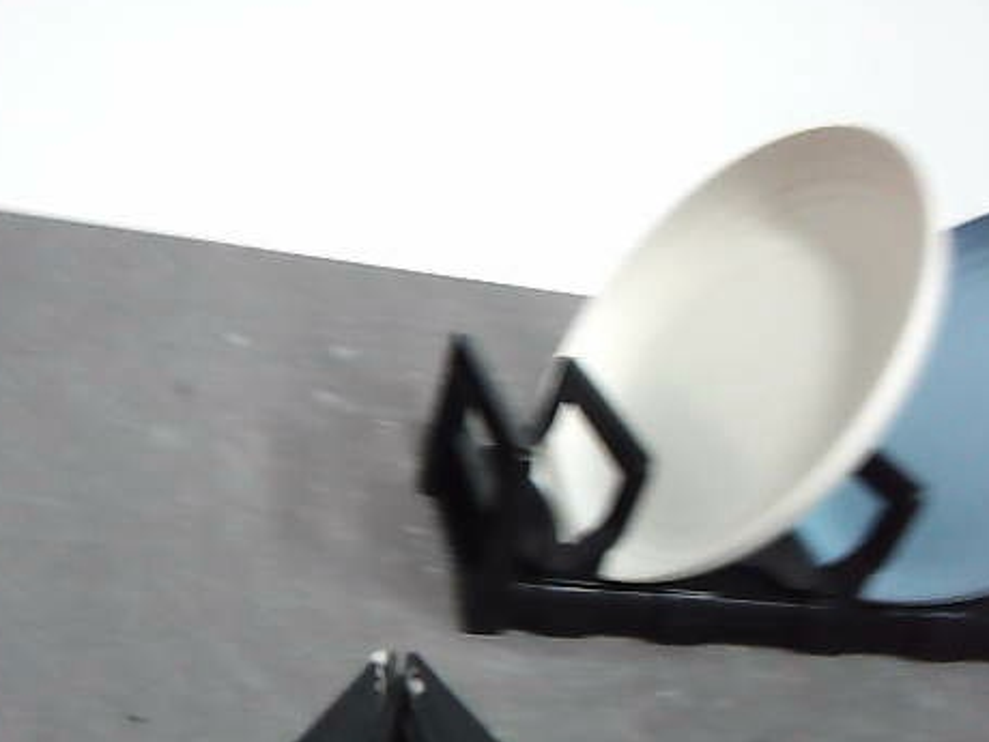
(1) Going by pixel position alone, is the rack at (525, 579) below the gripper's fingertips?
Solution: no
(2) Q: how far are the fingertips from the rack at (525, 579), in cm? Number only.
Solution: 25.6
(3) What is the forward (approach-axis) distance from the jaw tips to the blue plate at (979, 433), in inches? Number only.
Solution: 11.9
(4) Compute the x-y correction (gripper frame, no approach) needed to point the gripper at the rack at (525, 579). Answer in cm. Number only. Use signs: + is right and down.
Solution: (5.0, 9.6)
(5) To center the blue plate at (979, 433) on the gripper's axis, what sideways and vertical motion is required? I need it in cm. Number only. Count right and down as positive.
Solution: (25.8, 5.7)
